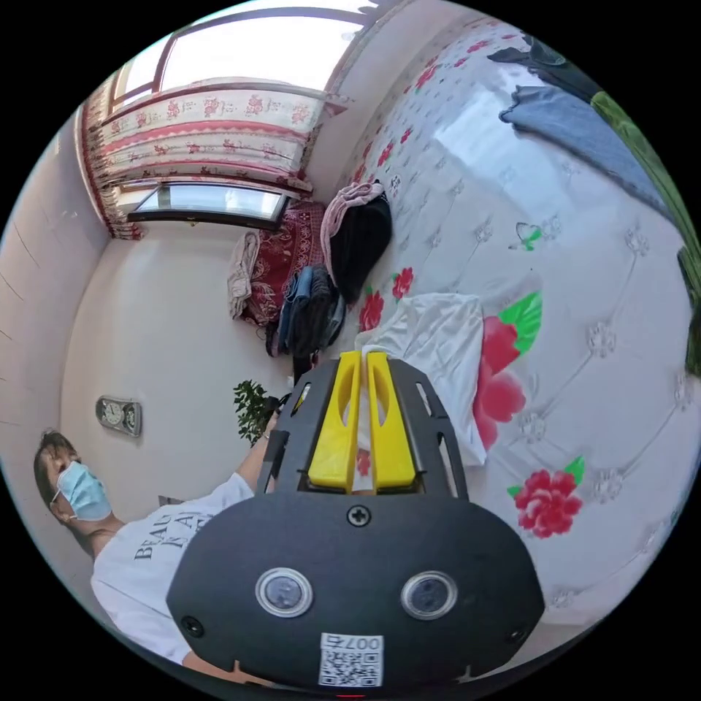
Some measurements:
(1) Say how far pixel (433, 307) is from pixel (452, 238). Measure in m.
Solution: Around 0.15 meters.
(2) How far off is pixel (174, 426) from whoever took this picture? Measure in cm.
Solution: Around 134 centimeters.
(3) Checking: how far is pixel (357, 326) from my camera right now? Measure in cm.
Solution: Around 72 centimeters.
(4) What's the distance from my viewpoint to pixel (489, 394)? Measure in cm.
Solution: Around 24 centimeters.
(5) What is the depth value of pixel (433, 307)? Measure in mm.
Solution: Around 354 millimeters.
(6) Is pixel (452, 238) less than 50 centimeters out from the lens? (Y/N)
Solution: Y.
